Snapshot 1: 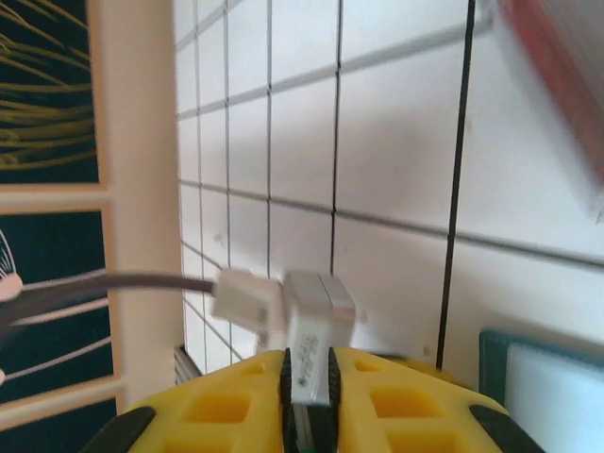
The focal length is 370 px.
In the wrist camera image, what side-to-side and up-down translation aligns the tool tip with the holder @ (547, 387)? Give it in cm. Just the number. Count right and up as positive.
[10.5, -6.1]
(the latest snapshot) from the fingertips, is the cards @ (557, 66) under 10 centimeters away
no
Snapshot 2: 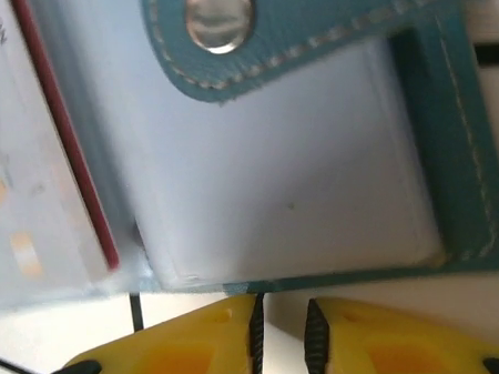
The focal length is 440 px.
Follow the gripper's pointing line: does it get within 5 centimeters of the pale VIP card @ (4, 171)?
no
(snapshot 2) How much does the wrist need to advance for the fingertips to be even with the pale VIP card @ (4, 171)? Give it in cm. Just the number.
2.4
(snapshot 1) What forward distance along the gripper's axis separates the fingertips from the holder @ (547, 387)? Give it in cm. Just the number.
4.6
